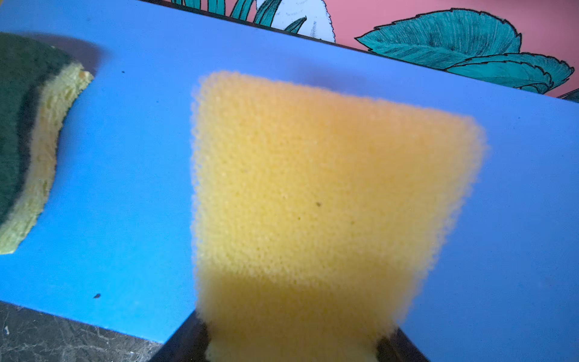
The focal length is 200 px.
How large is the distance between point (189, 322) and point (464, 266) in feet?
0.49

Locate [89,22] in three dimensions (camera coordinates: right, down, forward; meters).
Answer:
(-0.144, -0.113, 0.148)

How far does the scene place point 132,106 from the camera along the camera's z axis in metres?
0.13

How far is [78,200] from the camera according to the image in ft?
0.40

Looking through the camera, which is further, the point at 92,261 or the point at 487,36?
the point at 487,36

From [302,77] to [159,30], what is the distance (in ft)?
0.36

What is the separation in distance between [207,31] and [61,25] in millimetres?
105

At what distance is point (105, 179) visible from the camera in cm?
12.3

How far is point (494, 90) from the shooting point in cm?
14.7

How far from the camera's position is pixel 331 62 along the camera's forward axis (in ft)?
0.48

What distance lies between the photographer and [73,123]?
131mm

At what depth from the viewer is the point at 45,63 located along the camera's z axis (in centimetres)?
11.3

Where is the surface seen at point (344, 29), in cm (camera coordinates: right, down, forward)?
(9.5, -24.5, 33.6)

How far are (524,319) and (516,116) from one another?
0.12m

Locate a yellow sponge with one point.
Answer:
(329, 194)

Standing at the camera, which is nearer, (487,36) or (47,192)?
(47,192)

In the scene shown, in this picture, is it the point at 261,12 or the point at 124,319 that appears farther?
the point at 261,12

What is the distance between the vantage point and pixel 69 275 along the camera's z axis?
0.11 meters
